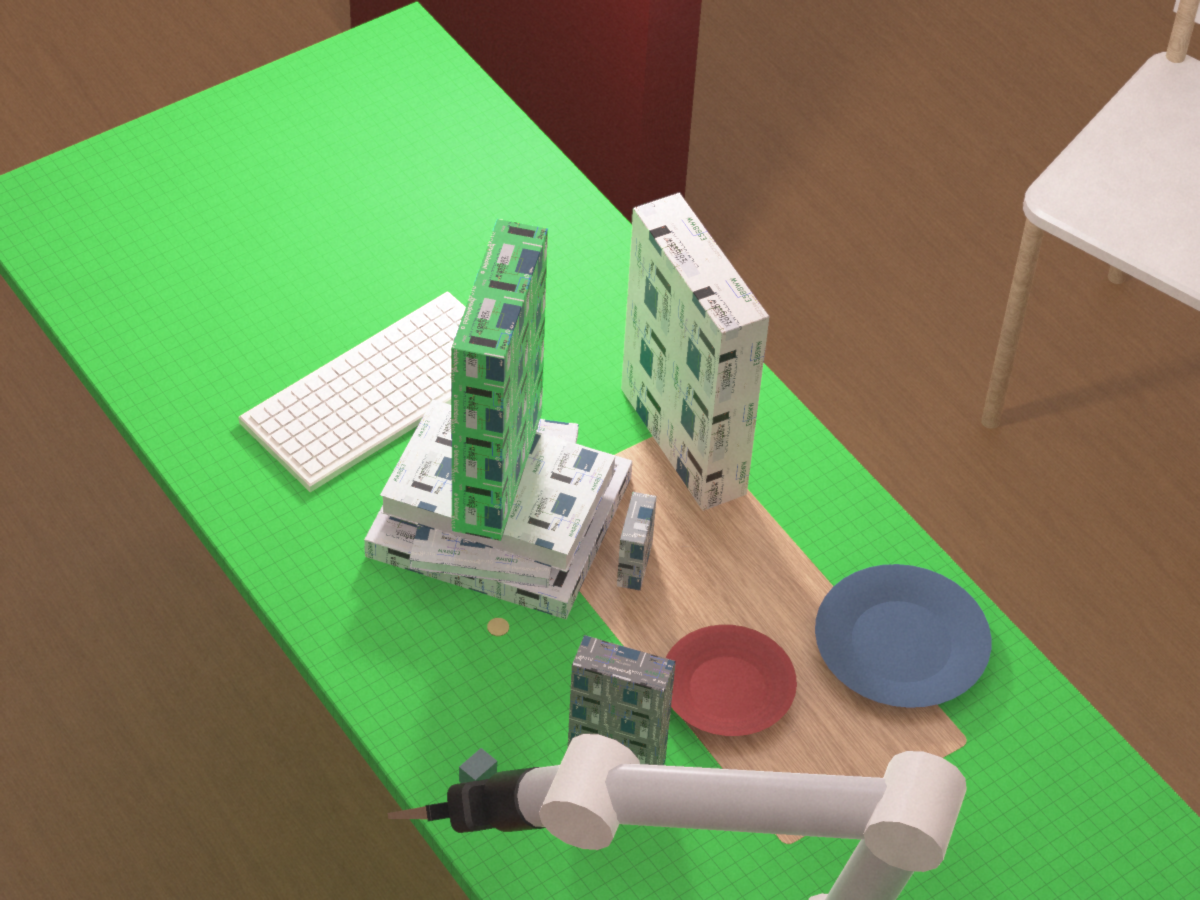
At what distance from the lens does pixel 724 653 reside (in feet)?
9.352

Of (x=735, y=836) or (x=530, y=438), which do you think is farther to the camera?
(x=530, y=438)

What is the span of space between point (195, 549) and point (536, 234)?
1.279 meters

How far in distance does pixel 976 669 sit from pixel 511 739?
492mm

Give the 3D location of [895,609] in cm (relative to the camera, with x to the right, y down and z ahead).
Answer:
(31.5, 17.0, 289.8)

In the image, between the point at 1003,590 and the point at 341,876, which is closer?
the point at 341,876

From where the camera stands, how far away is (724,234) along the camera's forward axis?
4.291m

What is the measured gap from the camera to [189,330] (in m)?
3.123

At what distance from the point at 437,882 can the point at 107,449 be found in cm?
87.7

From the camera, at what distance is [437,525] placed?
2.883 m

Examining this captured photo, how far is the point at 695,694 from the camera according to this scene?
9.244 ft

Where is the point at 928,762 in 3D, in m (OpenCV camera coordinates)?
(0.275, 0.262, 2.279)

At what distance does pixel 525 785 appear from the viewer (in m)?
2.415

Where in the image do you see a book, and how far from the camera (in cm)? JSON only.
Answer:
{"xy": [539, 503], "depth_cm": 287.8}

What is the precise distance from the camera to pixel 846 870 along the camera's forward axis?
237.6 centimetres

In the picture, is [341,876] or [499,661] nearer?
[499,661]

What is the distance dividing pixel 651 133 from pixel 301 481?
99.9 centimetres

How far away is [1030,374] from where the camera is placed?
4125mm

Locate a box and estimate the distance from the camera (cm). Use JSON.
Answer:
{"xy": [692, 350], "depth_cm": 284.8}
